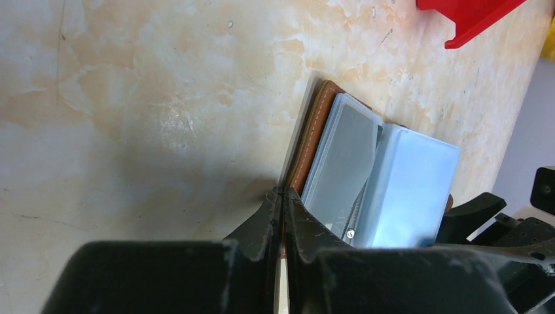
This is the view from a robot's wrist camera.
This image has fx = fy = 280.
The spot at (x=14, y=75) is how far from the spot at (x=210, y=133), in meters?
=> Close to 0.06 meters.
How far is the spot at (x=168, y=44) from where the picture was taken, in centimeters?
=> I'd estimate 10 centimeters.
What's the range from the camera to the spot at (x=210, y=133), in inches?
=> It's roughly 5 inches from the lens.
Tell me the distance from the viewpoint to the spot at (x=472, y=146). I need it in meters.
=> It's about 0.41 meters away.
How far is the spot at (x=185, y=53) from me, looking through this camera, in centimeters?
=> 10 centimeters, roughly.
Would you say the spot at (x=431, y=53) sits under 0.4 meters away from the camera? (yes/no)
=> Yes
